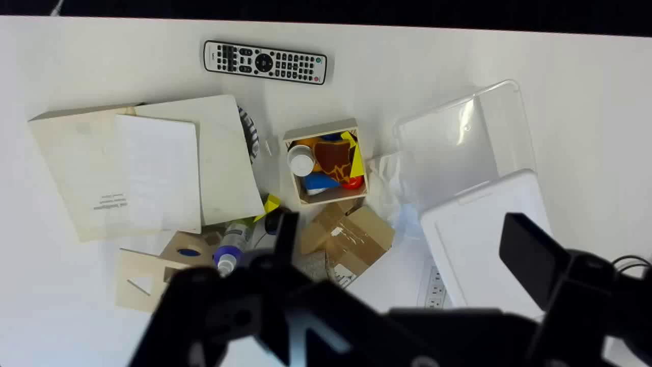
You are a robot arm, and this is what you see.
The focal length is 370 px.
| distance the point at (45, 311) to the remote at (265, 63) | 75.2 centimeters. |
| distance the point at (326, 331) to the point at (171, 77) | 67.1 centimeters. |
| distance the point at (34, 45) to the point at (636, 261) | 123.5 centimeters. |
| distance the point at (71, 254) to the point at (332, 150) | 60.5 centimeters. |
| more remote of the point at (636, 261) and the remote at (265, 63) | The point at (636, 261). |
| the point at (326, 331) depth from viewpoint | 8.3 centimeters. |
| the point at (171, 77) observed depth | 65.4 centimeters. |
